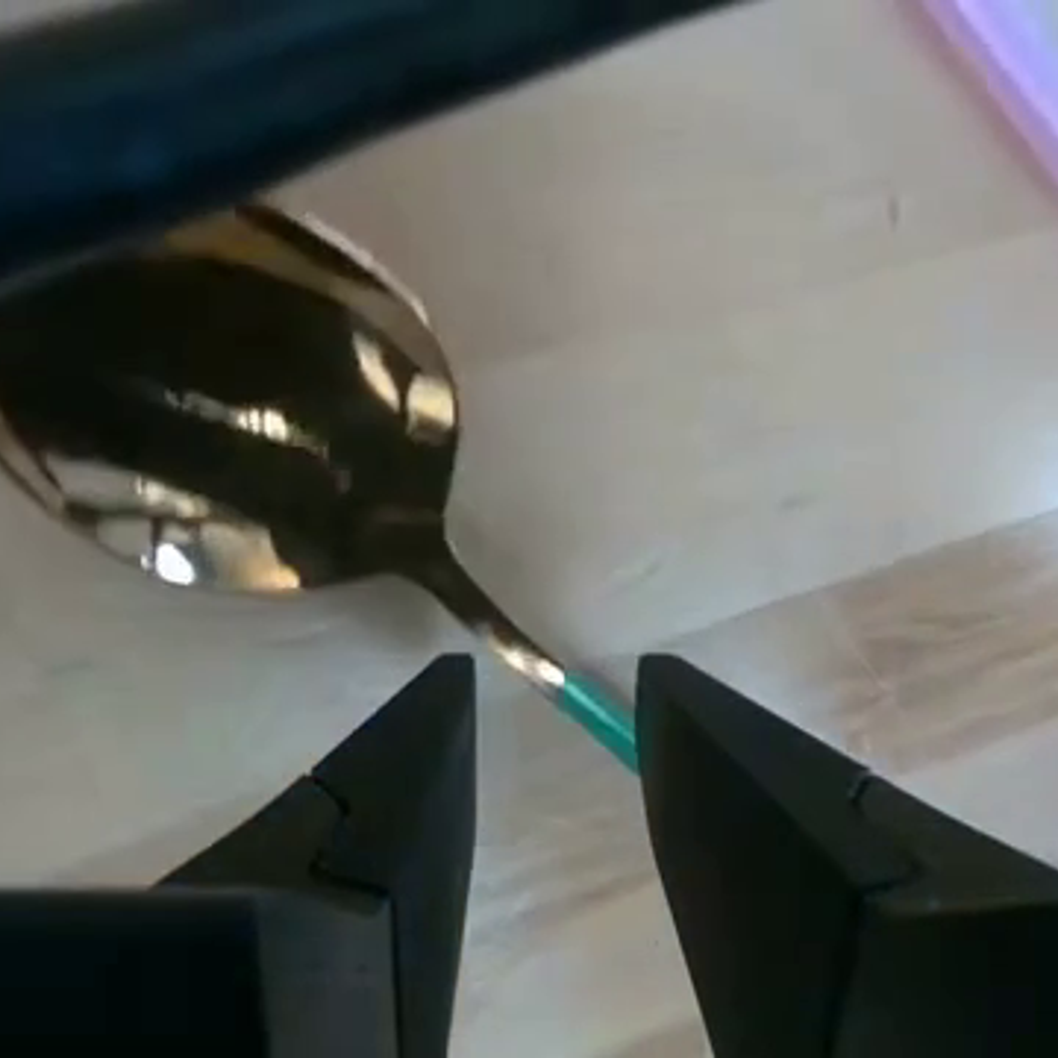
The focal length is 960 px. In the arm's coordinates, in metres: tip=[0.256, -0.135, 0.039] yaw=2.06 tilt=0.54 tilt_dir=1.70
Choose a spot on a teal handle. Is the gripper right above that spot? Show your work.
Teal handle: pixel (583, 703)
Where the gripper would land: (503, 641)
Error right in the picture ≈ 0.011 m
Error up in the picture ≈ -0.014 m
Picture right, in the arm's axes = (cos(yaw), sin(yaw)) = (cos(2.06), sin(2.06)) = (-0.470, 0.883)
Picture up, in the arm's axes = (-sin(yaw), cos(yaw)) = (-0.883, -0.470)
Move = error right · picture right + error up · picture up = 0.011 · (-0.470, 0.883) + (-0.014) · (-0.883, -0.470) = (0.007, 0.016) m
Target = tip + move = (0.256, -0.135) + (0.007, 0.016) = (0.263, -0.119) m
Distance to move = √(0.007² + 0.016²) = 0.017 m
Lined up (within 0.02 m)? 0.017 < 0.02, so yes
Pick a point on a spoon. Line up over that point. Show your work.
Spoon: pixel (207, 392)
Where the gripper would land: (503, 641)
Error right in the picture ≈ -0.031 m
Error up in the picture ≈ 0.038 m
Picture right, in the arm's axes = (cos(yaw), sin(yaw)) = (cos(2.06), sin(2.06)) = (-0.470, 0.883)
Picture up, in the arm's axes = (-sin(yaw), cos(yaw)) = (-0.883, -0.470)
Move = error right · picture right + error up · picture up = -0.031 · (-0.470, 0.883) + 0.038 · (-0.883, -0.470) = (-0.019, -0.045) m
Target = tip + move = (0.256, -0.135) + (-0.019, -0.045) = (0.237, -0.180) m
Distance to move = √((-0.019)² + (-0.045)²) = 0.049 m
Lined up before moving (within 0.02 m)? 0.049 ≥ 0.02, so no
